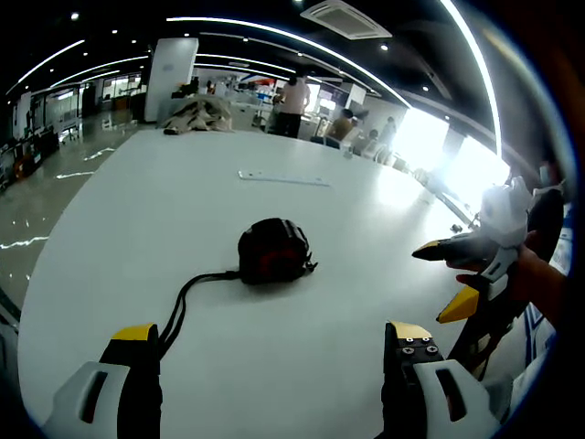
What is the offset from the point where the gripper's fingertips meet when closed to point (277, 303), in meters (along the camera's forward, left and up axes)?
(0.124, 0.008, -0.033)

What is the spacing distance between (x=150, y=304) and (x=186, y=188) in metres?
0.27

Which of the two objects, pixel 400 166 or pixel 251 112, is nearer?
pixel 251 112

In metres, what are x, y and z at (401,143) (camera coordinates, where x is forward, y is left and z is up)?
(4.316, -3.463, 2.553)

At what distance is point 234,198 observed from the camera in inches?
15.54

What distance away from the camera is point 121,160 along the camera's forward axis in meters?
0.41

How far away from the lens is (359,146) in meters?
3.19

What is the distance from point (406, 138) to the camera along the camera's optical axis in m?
4.19

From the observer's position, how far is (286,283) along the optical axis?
26.8cm

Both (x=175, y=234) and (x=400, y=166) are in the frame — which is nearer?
(x=175, y=234)

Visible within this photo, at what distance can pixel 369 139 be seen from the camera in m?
3.08

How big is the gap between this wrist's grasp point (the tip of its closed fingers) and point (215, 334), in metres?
0.12

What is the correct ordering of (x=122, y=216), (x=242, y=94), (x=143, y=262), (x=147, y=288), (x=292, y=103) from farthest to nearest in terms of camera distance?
(x=242, y=94) → (x=292, y=103) → (x=122, y=216) → (x=143, y=262) → (x=147, y=288)

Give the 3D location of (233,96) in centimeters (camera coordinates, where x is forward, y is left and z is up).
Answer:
(418.0, 127.3, 366.5)

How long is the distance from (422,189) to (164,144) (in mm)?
1789

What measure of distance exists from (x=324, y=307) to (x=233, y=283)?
0.13 m

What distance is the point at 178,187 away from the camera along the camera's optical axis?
0.38 metres

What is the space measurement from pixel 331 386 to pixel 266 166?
56.9cm

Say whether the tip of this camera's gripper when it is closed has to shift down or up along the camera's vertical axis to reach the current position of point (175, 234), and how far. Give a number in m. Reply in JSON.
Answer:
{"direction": "up", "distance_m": 0.055}

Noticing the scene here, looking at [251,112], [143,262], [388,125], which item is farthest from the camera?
[388,125]

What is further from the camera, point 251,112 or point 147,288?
point 251,112

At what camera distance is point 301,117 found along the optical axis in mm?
2701

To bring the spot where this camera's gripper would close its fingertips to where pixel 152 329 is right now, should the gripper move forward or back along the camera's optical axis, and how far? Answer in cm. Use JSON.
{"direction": "back", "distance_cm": 3.0}

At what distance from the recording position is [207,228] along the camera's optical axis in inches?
12.16

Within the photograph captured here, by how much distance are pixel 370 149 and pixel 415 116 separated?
2.85 m

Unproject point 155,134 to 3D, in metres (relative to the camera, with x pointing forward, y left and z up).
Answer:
(0.638, 0.546, 0.426)

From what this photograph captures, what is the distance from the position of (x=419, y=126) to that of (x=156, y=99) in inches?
281.11
